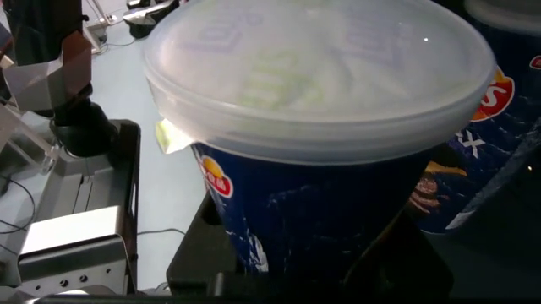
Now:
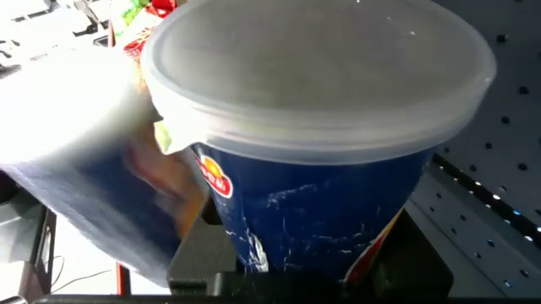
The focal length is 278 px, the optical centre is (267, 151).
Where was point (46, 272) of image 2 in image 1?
[134, 217]
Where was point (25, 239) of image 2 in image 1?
[118, 187]
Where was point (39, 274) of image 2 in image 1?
[130, 219]
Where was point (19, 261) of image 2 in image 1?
[113, 206]
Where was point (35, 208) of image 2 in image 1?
[125, 161]
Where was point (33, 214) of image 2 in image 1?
[123, 166]
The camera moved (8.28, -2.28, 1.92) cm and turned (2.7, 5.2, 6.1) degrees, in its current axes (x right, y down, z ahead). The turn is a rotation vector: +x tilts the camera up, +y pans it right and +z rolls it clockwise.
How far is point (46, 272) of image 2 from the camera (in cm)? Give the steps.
Same point in image 1: (134, 217)
Lens distortion: small
With the camera's turn undone = (134, 217) rotated by (-2.7, -5.2, -6.1) degrees = (109, 251)
Parallax in x = 109 − 46 = 63 px
Pixels from centre = 109 − 267 = -158 px
Depth = (focal length × move right − pixels from centre × move ahead) ÷ parallax = (278 × 8.28 − (-158) × 1.92) ÷ 63 = (2301.84 − (-303.36)) ÷ 63 = 2605.2 ÷ 63 = 41.4 cm
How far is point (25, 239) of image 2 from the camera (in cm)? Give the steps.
Same point in image 1: (118, 187)
Lens distortion: small
With the camera's turn undone = (118, 187) rotated by (-2.7, -5.2, -6.1) degrees = (88, 221)
Parallax in x = 88 − 25 = 63 px
Pixels from centre = 88 − 267 = -179 px
Depth = (focal length × move right − pixels from centre × move ahead) ÷ parallax = (278 × 8.28 − (-179) × 1.92) ÷ 63 = (2301.84 − (-343.68)) ÷ 63 = 2645.52 ÷ 63 = 42.0 cm
